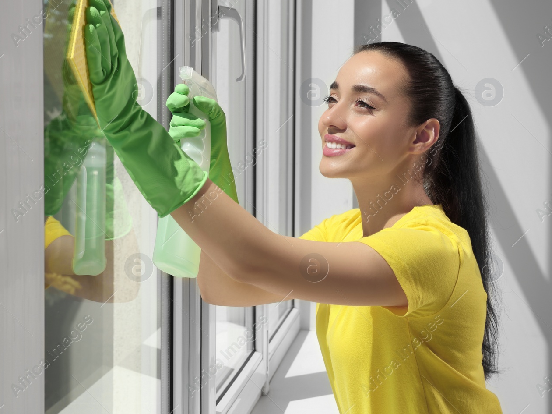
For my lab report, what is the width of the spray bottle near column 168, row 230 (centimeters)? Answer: About 8.1 cm.
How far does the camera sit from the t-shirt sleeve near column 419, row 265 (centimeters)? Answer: About 83.0 cm.
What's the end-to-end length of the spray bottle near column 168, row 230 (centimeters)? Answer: About 24.5 cm.
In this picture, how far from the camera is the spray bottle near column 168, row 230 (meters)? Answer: About 0.830 m.
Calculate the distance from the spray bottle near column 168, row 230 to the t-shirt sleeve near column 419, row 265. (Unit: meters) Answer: About 0.305 m.
